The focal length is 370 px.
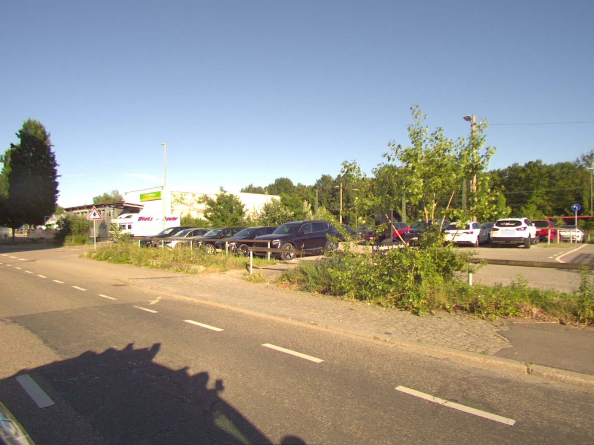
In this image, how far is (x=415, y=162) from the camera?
734cm

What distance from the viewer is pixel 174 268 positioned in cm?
1352

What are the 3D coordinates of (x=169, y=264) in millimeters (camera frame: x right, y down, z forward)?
(-4976, 1613, 14305)

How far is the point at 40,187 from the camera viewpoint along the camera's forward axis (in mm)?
43273

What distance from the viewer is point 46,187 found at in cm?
4409

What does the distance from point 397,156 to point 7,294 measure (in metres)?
10.7

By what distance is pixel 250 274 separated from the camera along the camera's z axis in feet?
40.7

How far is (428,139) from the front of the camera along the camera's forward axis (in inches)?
293

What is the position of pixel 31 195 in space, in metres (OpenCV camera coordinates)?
(-31.29, -3.06, 42.64)

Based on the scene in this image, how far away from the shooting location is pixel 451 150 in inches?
284

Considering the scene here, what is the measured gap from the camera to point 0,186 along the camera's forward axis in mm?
51030

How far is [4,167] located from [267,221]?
41.0 meters

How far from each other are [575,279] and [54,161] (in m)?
52.3

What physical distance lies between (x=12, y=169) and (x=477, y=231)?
49378 mm

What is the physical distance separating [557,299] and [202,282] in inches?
354

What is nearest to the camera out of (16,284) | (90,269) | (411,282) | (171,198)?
(411,282)

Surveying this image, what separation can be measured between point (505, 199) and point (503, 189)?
213 mm

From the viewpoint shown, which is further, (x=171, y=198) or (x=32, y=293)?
(x=171, y=198)

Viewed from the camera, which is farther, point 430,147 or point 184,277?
point 184,277

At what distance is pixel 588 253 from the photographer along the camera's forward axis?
52.6 ft

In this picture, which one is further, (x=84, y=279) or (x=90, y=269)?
(x=90, y=269)

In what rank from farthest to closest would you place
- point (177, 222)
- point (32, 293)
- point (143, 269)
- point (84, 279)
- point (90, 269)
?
point (177, 222) → point (90, 269) → point (143, 269) → point (84, 279) → point (32, 293)

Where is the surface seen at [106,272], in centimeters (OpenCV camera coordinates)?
(-828, 209, 1587)
